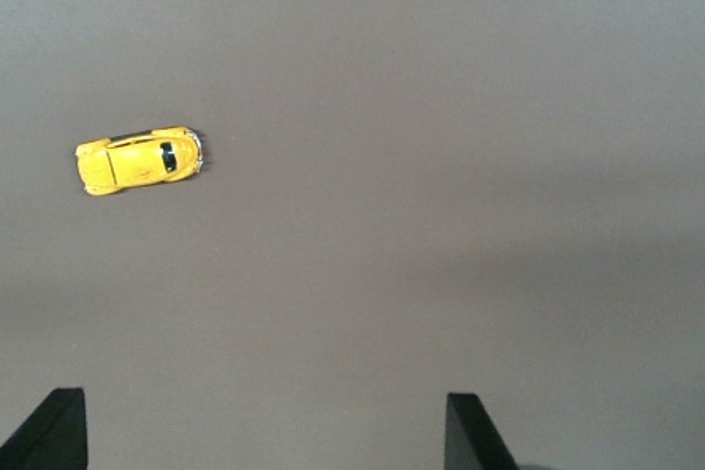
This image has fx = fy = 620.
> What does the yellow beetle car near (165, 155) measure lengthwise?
105 millimetres.
